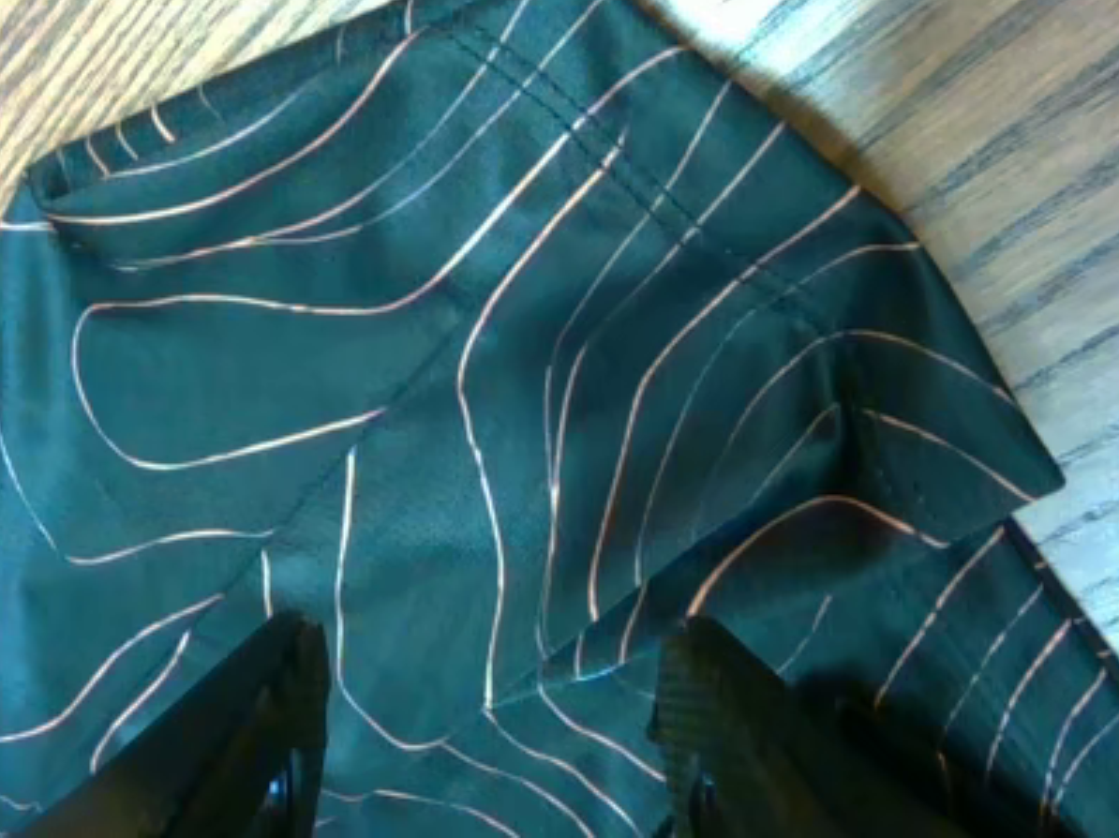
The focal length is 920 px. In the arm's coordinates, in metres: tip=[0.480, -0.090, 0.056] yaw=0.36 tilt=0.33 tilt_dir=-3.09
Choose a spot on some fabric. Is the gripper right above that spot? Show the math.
Fabric: at (451, 355)
Where the gripper would land: (602, 437)
Offset right in the image ~ -0.026 m
Offset up in the image ~ 0.011 m
Image right, in the arm's axes = (cos(yaw), sin(yaw)) = (cos(0.36), sin(0.36)) = (0.936, 0.352)
Image up, in the arm's axes = (-sin(yaw), cos(yaw)) = (-0.352, 0.936)
Move = offset right * image right + offset up * image up = -0.026 * (0.936, 0.352) + 0.011 * (-0.352, 0.936) = (-0.028, 0.001) m
Target = tip + move = (0.480, -0.090) + (-0.028, 0.001) = (0.452, -0.089) m
Distance to move = sqrt((-0.028)**2 + 0.001**2) = 0.028 m
Lined up (within 0.02 m)? 0.028 >= 0.02, so no
